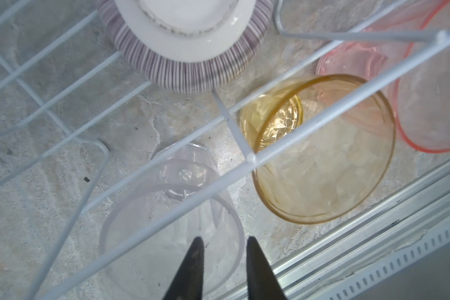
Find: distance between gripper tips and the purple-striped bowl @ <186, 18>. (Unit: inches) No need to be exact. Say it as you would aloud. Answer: four inches
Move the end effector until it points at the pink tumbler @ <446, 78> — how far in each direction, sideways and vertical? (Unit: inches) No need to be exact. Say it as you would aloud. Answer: nine inches to the right, then two inches up
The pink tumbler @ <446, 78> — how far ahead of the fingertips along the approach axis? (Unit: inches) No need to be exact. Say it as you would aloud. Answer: six inches
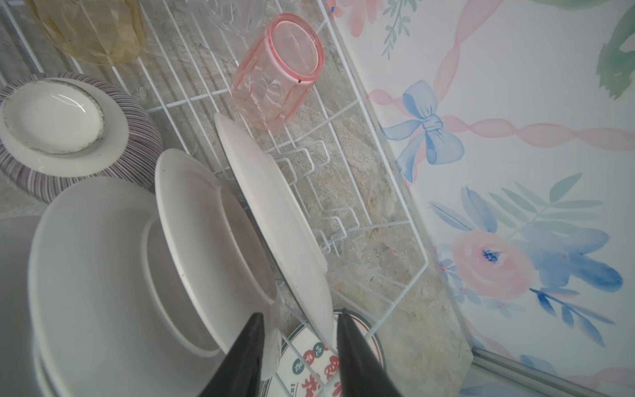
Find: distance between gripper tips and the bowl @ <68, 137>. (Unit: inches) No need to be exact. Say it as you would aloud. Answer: eight inches
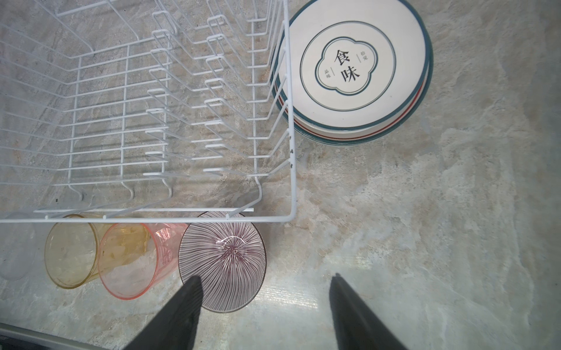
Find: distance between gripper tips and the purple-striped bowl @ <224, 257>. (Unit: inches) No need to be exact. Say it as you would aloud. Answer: eight inches
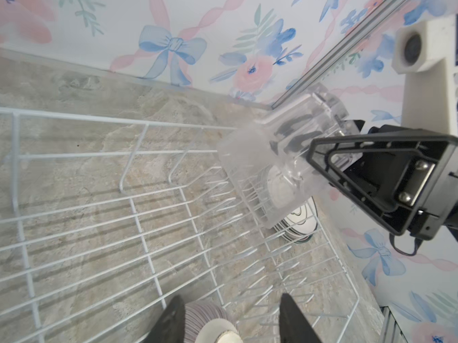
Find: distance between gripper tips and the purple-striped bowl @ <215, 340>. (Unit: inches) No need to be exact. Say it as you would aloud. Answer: seven inches
